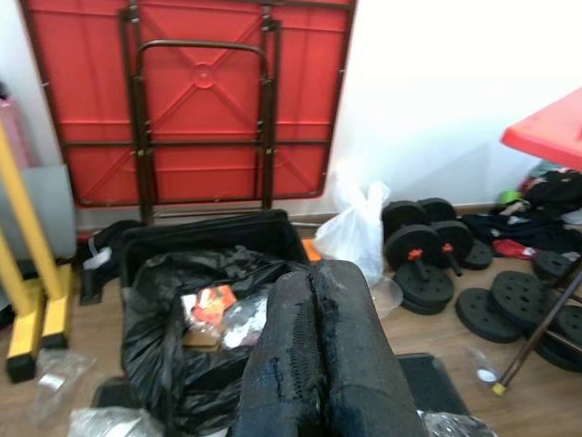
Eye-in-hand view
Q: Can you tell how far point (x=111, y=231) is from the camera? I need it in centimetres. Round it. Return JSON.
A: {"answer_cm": 127}
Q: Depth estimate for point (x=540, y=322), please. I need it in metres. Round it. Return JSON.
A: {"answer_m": 1.07}
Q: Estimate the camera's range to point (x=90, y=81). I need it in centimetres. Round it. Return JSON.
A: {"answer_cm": 101}
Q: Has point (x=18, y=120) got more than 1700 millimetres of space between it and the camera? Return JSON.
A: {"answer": false}
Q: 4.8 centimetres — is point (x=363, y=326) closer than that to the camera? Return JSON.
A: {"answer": false}
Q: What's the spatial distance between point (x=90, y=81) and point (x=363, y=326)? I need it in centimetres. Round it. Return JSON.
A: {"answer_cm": 115}
